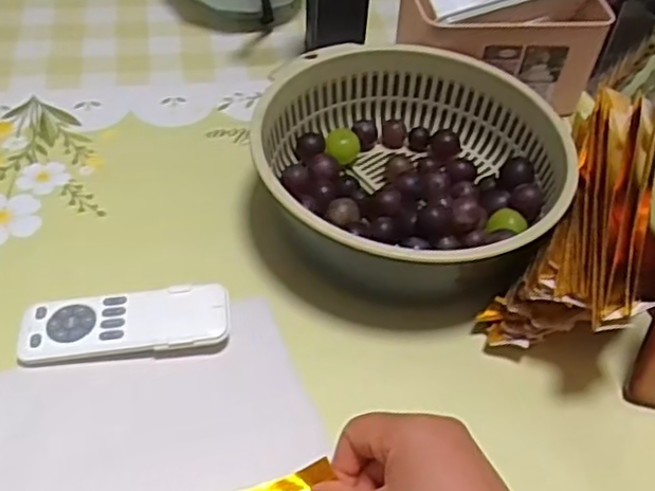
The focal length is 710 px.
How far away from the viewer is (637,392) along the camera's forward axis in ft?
1.453

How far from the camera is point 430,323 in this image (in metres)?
0.487

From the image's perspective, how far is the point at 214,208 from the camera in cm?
55.0

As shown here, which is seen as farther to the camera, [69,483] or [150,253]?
[150,253]

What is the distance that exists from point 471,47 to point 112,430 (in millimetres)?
400

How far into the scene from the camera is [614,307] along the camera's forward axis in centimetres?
40.4

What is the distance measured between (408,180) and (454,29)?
13.1cm

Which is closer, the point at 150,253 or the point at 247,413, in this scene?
the point at 247,413

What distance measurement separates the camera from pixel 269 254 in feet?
1.706

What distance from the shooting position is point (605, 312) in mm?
402

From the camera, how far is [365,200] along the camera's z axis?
526mm

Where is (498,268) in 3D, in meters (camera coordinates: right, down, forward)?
(0.116, 0.015, 0.474)

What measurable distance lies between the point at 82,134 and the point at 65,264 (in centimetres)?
14.0

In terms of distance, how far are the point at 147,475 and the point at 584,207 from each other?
1.043 ft

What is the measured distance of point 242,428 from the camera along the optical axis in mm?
439

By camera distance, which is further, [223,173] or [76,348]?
[223,173]

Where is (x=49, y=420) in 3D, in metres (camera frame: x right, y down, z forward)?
(-0.161, 0.102, 0.423)

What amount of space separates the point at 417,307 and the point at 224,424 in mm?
151

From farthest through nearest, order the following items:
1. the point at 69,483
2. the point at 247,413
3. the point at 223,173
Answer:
the point at 223,173
the point at 247,413
the point at 69,483

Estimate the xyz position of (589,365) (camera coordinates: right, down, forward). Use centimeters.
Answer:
(17.5, 8.0, 46.3)

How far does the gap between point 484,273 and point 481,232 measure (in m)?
0.044

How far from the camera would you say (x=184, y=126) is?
61.5 centimetres

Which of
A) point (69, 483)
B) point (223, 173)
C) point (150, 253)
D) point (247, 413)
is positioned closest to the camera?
point (69, 483)
